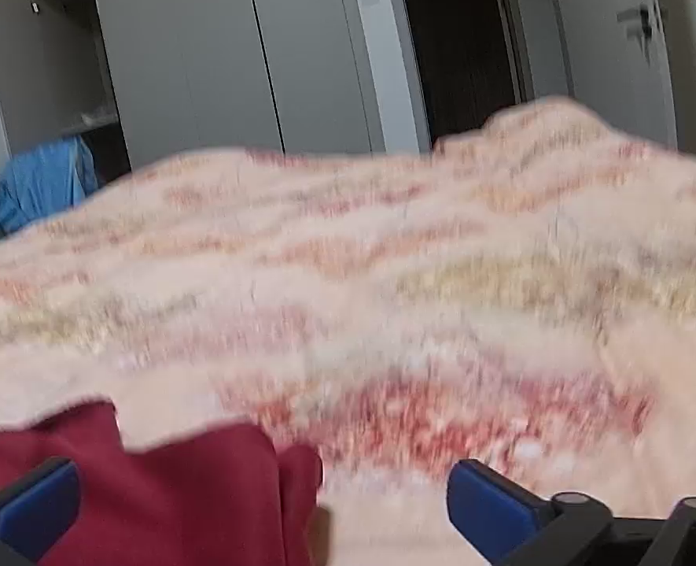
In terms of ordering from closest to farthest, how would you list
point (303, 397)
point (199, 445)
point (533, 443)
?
point (199, 445) → point (533, 443) → point (303, 397)

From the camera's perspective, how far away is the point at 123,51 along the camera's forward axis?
2.694 meters

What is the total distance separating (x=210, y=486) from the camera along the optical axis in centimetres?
19.6

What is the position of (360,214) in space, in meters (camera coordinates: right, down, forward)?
(0.019, -0.100, 0.849)

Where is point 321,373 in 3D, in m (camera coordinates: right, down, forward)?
(-0.017, 0.060, 0.384)

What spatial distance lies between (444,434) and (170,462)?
13.7 centimetres

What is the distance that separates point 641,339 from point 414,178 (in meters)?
0.757

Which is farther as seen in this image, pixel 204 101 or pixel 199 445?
pixel 204 101

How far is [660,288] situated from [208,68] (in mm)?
2693

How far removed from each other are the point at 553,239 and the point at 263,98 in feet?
7.948

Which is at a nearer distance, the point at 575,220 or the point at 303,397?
the point at 303,397

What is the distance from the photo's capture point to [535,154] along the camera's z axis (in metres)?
1.020

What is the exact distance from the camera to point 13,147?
255.5 centimetres

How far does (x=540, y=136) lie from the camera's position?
1.103 metres

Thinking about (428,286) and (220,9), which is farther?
(220,9)

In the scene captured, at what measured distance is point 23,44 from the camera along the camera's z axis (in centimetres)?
263.2

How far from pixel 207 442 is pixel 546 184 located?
68.9 centimetres

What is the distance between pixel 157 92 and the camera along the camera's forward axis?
9.030 feet

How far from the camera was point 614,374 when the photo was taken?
1.030 ft

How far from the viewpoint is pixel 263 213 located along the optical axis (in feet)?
3.385

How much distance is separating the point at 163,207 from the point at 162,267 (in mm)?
673

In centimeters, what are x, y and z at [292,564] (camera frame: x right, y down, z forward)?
(-1.5, 8.4, 15.9)

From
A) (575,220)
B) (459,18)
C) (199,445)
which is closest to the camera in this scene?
(199,445)
